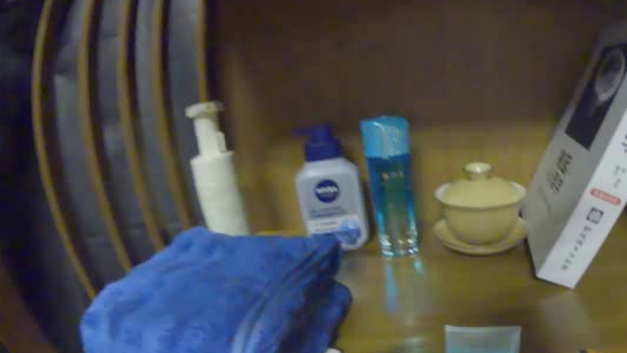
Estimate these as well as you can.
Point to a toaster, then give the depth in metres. I can't tell, because I don't see any toaster.
Find the saucer and give the pixel. <482, 248>
